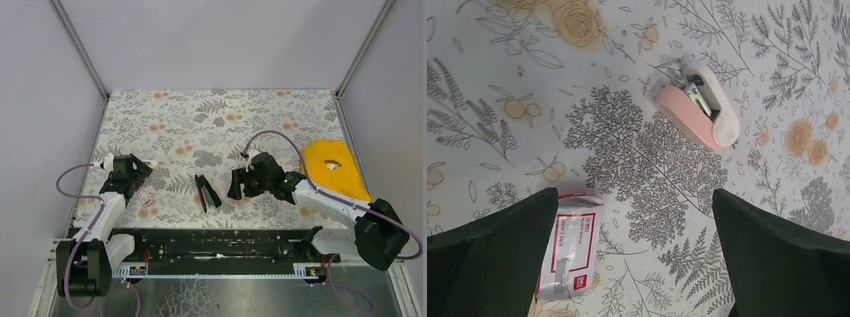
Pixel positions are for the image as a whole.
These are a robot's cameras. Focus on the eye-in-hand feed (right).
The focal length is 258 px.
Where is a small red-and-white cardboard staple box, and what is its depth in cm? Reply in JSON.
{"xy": [574, 248], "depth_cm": 17.6}
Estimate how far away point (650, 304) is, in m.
0.23
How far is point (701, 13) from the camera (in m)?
0.19
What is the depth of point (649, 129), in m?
0.20
